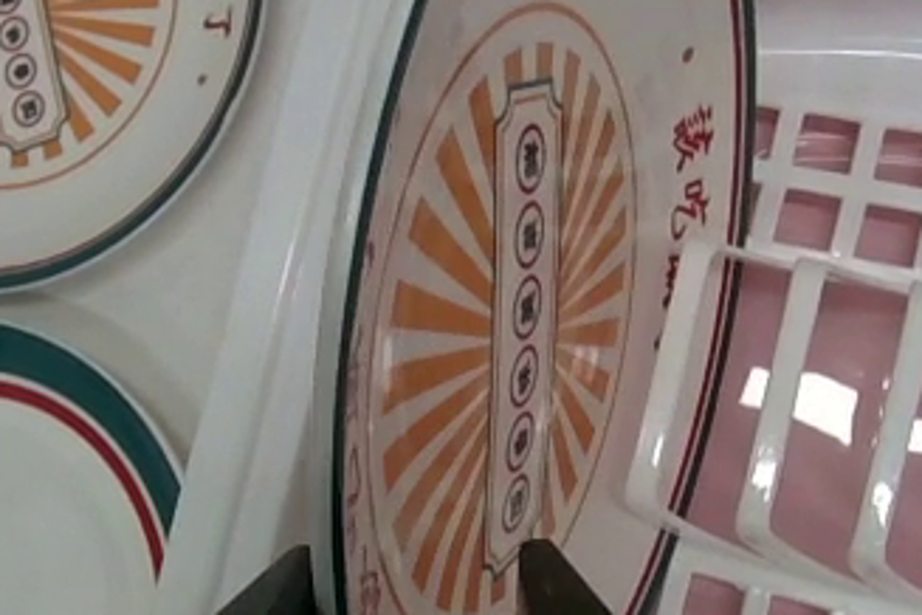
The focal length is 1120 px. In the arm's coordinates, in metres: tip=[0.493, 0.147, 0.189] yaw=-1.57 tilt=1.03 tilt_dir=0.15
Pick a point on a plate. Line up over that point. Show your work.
Plate: pixel (9, 12)
Going straight down, the gripper lands at: (454, 567)
Offset right in the image ~ -0.175 m
Offset up in the image ~ 0.176 m
Image right, in the arm's axes = (cos(yaw), sin(yaw)) = (cos(-1.57), sin(-1.57)) = (0.001, -1.000)
Image up, in the arm's axes = (-sin(yaw), cos(yaw)) = (1.000, 0.001)
Move = offset right * image right + offset up * image up = -0.175 * (0.001, -1.000) + 0.176 * (1.000, 0.001) = (0.176, 0.175) m
Goal = tip + move = (0.493, 0.147) + (0.176, 0.175) = (0.669, 0.322) m
Distance to move = sqrt(0.176**2 + 0.175**2) = 0.248 m
Lined up before the move (within 0.02 m)? 0.248 >= 0.02, so no
